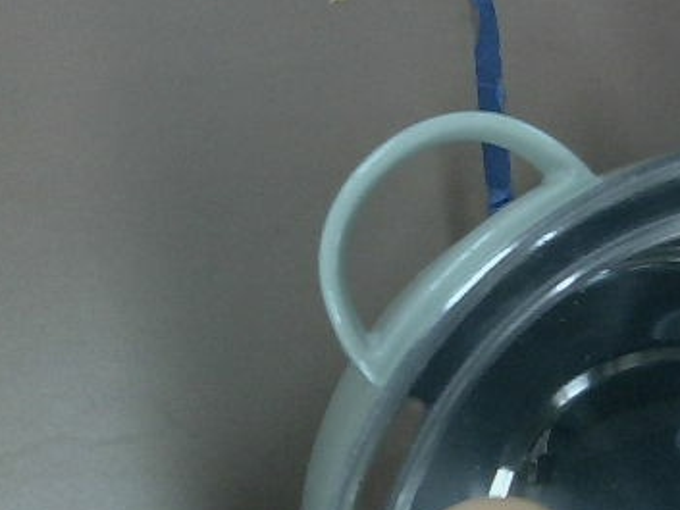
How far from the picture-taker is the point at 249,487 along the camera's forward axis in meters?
0.32

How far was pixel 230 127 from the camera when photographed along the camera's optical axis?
0.33 meters

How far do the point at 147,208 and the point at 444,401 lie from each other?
161 mm

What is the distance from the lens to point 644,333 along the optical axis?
0.27m

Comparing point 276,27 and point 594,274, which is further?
point 276,27

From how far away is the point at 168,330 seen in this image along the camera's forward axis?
1.074 ft

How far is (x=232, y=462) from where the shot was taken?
1.064 ft

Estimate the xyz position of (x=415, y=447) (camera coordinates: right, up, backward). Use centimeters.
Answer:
(1.7, -4.5, -20.5)

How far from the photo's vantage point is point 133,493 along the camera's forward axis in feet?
1.06

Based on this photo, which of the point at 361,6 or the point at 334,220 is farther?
the point at 361,6

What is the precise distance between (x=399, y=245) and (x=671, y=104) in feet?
0.38

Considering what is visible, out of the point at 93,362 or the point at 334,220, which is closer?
the point at 334,220

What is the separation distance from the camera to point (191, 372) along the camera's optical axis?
1.071ft

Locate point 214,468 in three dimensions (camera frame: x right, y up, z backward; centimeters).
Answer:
(-4.5, -7.8, -32.4)

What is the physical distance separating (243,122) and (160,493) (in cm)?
13.8

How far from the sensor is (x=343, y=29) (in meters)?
0.33

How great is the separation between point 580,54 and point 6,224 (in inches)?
8.54

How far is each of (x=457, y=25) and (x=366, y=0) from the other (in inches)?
1.35

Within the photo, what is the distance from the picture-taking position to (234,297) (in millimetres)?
328

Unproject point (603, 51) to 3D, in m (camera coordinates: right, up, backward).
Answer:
(0.099, 0.076, -0.332)
